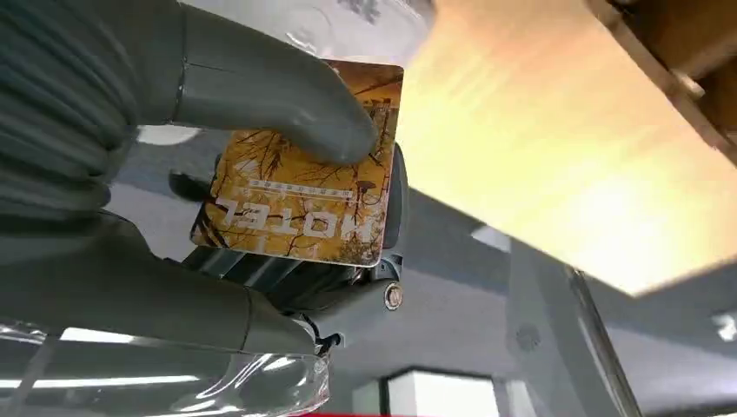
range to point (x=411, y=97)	24 centimeters
